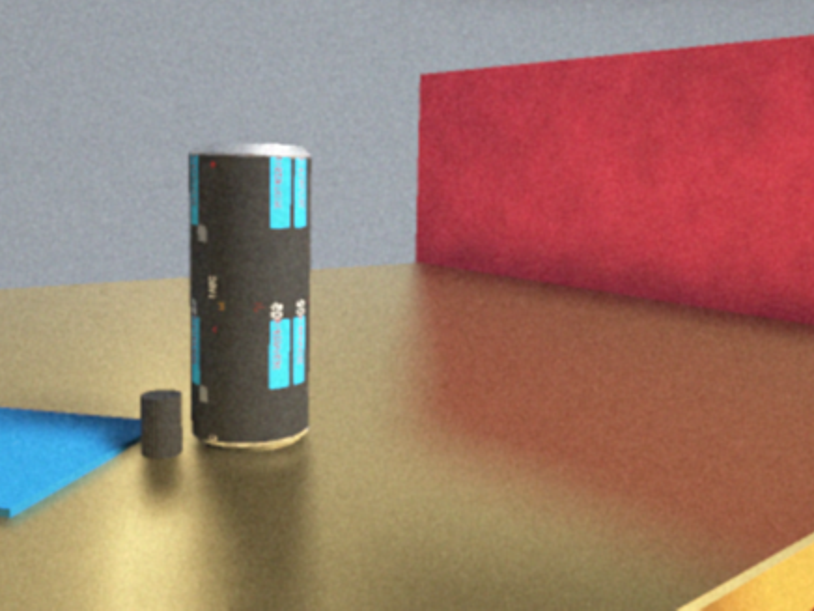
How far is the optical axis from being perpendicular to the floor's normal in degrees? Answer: 9
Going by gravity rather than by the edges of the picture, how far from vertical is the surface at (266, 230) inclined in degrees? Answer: 0
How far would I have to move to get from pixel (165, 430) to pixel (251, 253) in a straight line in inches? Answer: 3.3
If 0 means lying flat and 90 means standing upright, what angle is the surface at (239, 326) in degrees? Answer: 90
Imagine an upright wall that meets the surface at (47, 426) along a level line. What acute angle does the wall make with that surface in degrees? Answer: 90
